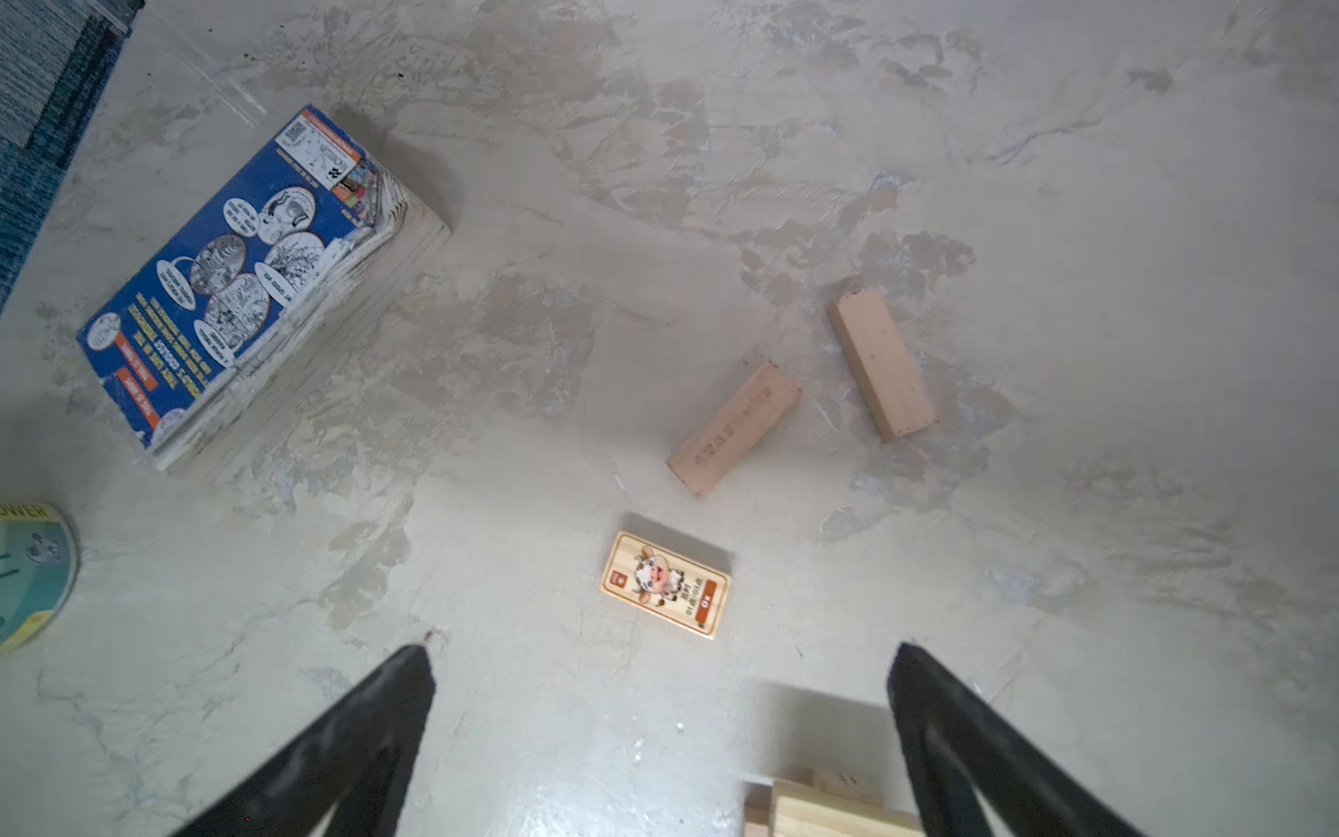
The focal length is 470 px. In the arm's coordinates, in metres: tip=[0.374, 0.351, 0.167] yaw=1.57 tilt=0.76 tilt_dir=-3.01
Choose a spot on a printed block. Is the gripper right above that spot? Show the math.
Printed block: pixel (664, 585)
Where the gripper would land: (693, 611)
Offset right in the picture ~ -0.014 m
Offset up in the picture ~ 0.011 m
Picture right, in the arm's axes = (cos(yaw), sin(yaw)) = (cos(1.57), sin(1.57)) = (0.001, 1.000)
Picture up, in the arm's axes = (-sin(yaw), cos(yaw)) = (-1.000, 0.001)
Move = offset right * picture right + offset up * picture up = -0.014 * (0.001, 1.000) + 0.011 * (-1.000, 0.001) = (-0.011, -0.014) m
New position = tip + move = (0.374, 0.351) + (-0.011, -0.014) = (0.363, 0.337) m
Length of the move = sqrt((-0.011)**2 + (-0.014)**2) = 0.018 m
Lined up (within 0.02 m)? 0.018 < 0.02, so yes
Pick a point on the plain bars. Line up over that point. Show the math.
Plain bars: pixel (736, 427)
Where the gripper would land: (693, 611)
Offset right in the picture ~ 0.024 m
Offset up in the picture ~ 0.083 m
Picture right, in the arm's axes = (cos(yaw), sin(yaw)) = (cos(1.57), sin(1.57)) = (0.001, 1.000)
Picture up, in the arm's axes = (-sin(yaw), cos(yaw)) = (-1.000, 0.001)
Move = offset right * picture right + offset up * picture up = 0.024 * (0.001, 1.000) + 0.083 * (-1.000, 0.001) = (-0.083, 0.024) m
New position = tip + move = (0.374, 0.351) + (-0.083, 0.024) = (0.291, 0.375) m
Length of the move = sqrt((-0.083)**2 + 0.024**2) = 0.086 m
Lined up already (within 0.02 m)? 0.086 >= 0.02, so no
